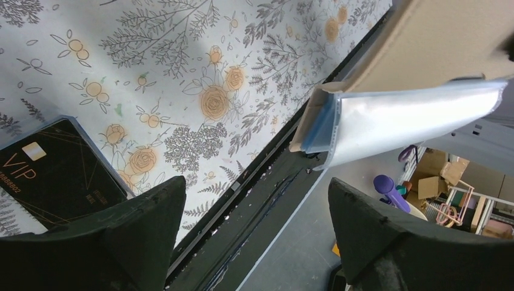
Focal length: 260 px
Check whether the credit cards lies right of the TCP. (Y/N)
Answer:
N
Along the approach direction, how far must the gripper still advance to reach the credit cards? Round it.
Answer:
Counting only the direction the gripper points, the credit cards is ahead of the jaw tips by 2 centimetres.
